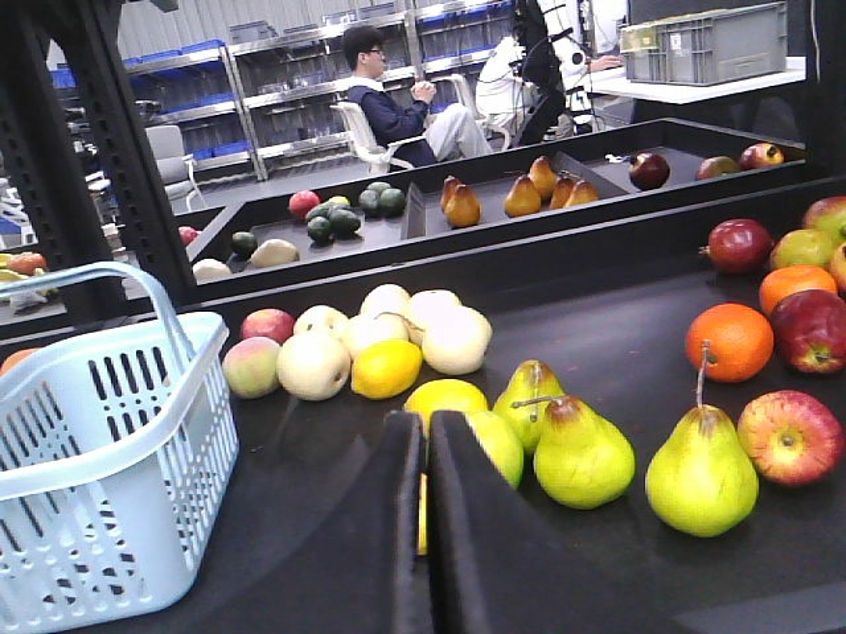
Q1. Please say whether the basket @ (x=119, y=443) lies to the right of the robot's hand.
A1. No.

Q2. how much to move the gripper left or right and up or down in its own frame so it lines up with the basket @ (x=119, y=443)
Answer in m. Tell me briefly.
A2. You'd move 0.196 metres to the left and 0.175 metres down.

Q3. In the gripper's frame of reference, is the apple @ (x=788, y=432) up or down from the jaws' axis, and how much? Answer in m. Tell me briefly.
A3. The gripper should go 0.190 metres down.

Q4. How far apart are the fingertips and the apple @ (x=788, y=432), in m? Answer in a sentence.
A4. The gap between the jaw tips and the apple @ (x=788, y=432) is about 0.447 metres.

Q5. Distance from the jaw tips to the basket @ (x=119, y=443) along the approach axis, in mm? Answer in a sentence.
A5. The axial distance from the jaws to the basket @ (x=119, y=443) is 272 millimetres.

